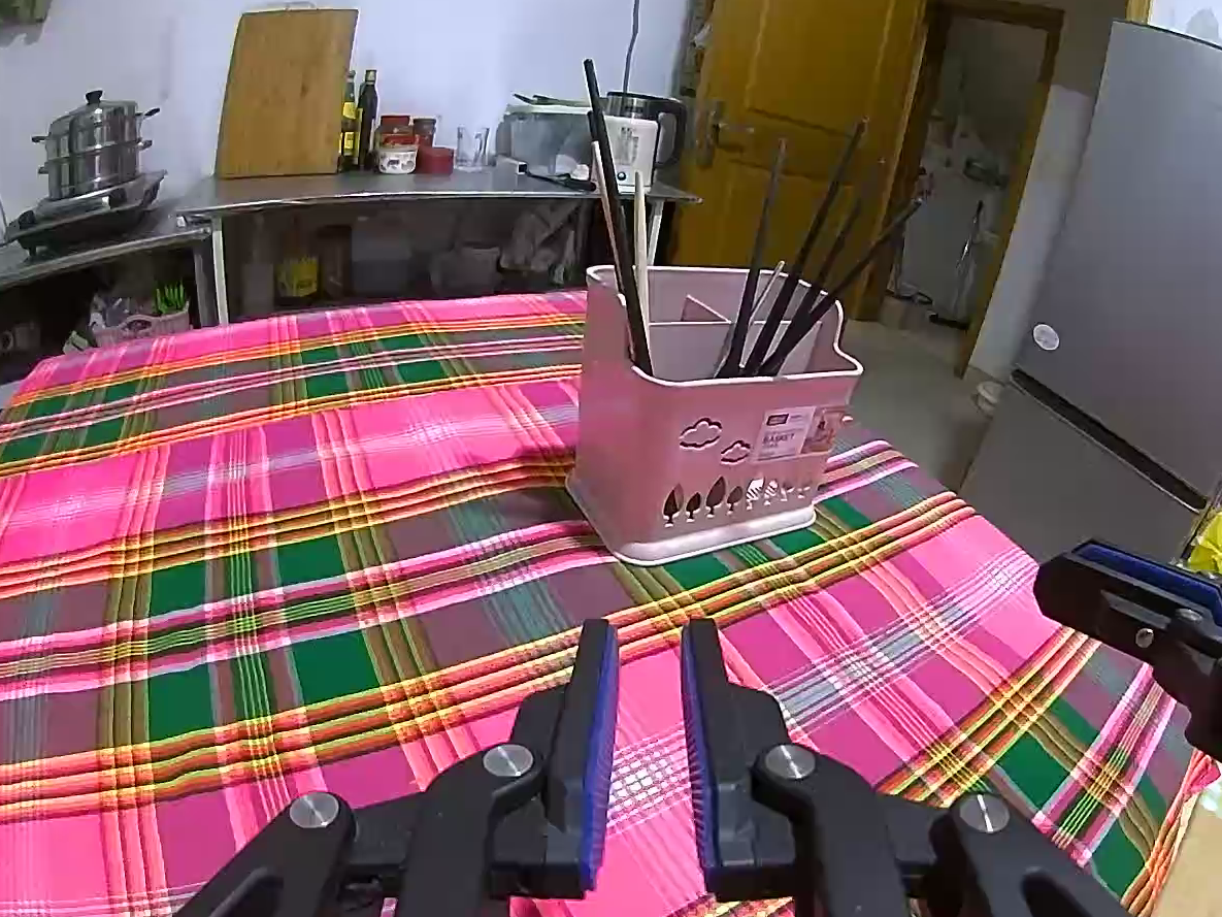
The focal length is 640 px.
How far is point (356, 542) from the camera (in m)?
0.324
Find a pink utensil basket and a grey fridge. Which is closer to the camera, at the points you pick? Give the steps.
Pink utensil basket: at (689, 462), depth ≈ 33.2 cm
Grey fridge: at (1181, 262), depth ≈ 75.8 cm
Comparison: 33.2 < 75.8
Closer: pink utensil basket
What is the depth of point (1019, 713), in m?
0.294
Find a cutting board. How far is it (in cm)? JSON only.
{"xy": [288, 71], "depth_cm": 111.4}
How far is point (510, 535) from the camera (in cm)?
35.1
